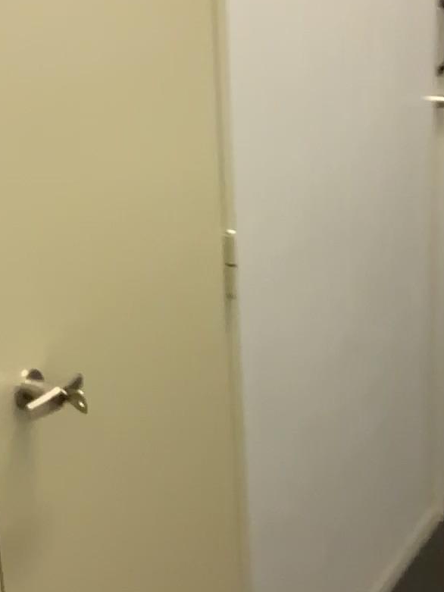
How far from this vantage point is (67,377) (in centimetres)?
124

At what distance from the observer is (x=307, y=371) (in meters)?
2.00

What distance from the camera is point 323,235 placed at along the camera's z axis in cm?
198

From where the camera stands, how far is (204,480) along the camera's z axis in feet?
5.15

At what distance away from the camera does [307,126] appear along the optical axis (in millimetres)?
1861

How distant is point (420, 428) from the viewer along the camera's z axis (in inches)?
102

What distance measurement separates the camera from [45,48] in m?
1.16

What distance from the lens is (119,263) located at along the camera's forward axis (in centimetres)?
133
